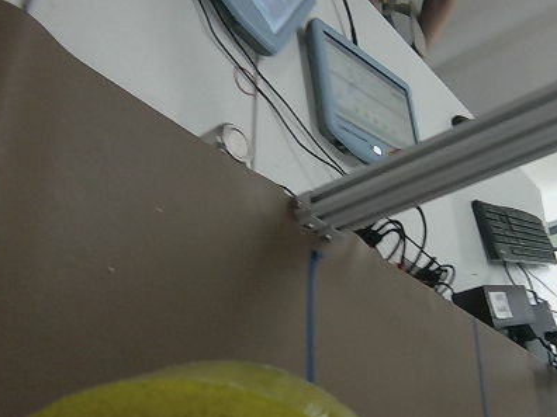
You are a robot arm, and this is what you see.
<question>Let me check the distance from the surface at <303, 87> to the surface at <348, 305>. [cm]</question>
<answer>about 35.5 cm</answer>
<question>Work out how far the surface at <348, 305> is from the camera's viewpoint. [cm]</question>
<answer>about 68.8 cm</answer>
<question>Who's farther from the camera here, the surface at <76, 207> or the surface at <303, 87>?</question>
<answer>the surface at <303, 87></answer>
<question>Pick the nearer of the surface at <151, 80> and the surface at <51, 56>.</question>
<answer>the surface at <51, 56></answer>
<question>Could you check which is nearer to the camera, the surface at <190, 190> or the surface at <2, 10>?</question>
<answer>the surface at <2, 10></answer>
